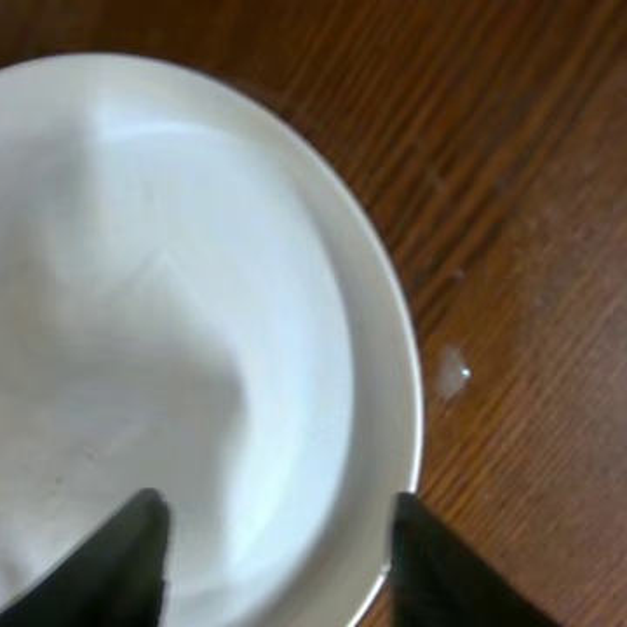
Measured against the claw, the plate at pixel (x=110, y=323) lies left.
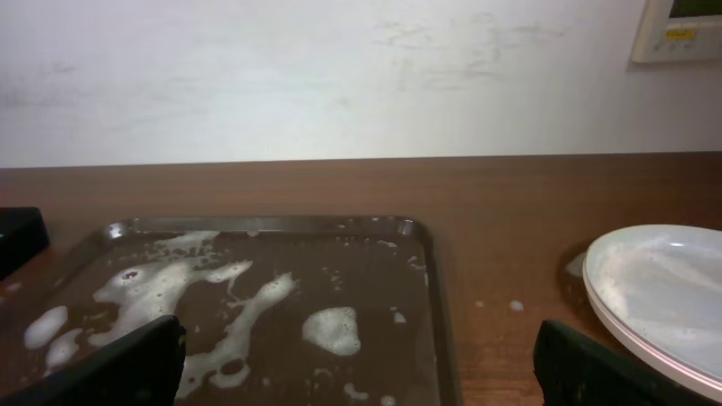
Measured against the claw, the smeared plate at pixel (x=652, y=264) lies right.
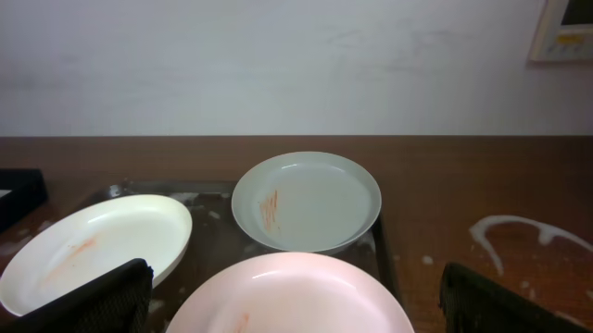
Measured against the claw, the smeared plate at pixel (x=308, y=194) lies right.
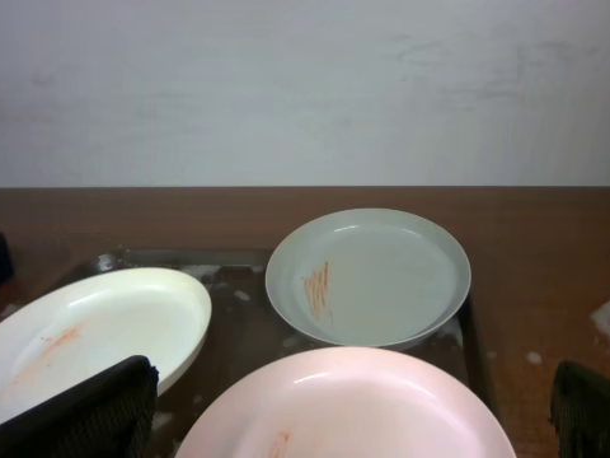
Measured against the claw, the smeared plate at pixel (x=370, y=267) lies right.
